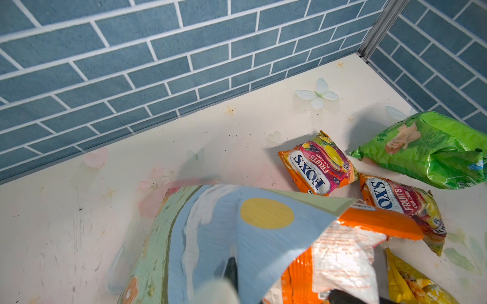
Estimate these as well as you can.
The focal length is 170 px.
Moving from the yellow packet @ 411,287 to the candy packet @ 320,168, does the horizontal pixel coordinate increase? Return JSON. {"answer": "no"}
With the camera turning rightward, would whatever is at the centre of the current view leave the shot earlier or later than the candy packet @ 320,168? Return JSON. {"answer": "earlier"}
